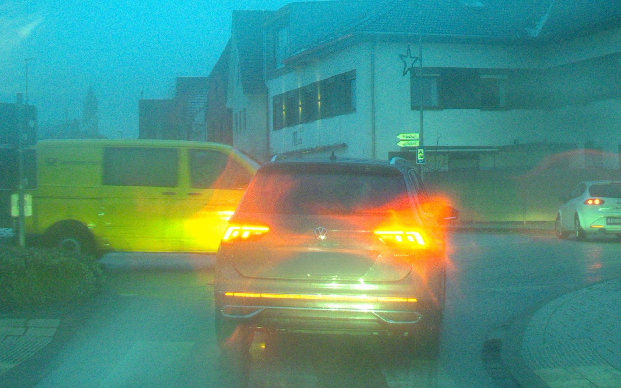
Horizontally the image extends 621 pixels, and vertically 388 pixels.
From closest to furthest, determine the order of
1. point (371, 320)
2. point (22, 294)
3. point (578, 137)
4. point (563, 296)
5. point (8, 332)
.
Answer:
1. point (371, 320)
2. point (8, 332)
3. point (22, 294)
4. point (563, 296)
5. point (578, 137)

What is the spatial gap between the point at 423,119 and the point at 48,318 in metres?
38.0

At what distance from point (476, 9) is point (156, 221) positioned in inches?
1405

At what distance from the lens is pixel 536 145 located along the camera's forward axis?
163 feet

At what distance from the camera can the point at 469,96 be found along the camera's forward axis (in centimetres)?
4876

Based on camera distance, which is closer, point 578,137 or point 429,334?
point 429,334

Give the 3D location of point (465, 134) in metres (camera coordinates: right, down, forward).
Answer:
(6.32, -2.42, 48.67)

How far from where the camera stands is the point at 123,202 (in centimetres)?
1765

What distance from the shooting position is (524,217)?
4297 centimetres

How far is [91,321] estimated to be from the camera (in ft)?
36.3

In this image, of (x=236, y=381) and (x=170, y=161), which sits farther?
(x=170, y=161)

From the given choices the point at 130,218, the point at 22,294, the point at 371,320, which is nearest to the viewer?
the point at 371,320

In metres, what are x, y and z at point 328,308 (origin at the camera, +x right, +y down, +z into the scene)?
(0.13, 0.84, 8.81)

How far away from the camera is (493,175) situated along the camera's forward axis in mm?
43243

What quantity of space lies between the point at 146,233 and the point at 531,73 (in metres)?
34.5

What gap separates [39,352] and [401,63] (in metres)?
38.9

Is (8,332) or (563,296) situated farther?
(563,296)

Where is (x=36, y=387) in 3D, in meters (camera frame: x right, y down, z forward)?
(-1.90, 1.33, 8.31)

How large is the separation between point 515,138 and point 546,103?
1972 mm

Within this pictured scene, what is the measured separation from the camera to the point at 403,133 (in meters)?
45.4

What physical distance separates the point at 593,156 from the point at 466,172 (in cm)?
524

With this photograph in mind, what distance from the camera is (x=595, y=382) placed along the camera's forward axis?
8736mm

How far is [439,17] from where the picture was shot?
49.3m
